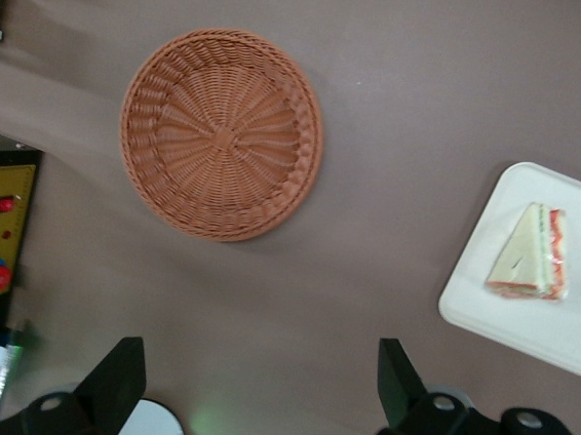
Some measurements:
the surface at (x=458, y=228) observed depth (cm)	59.3
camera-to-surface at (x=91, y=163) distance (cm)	64.2
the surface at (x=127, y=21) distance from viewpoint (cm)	59.5
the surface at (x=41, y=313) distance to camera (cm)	70.2
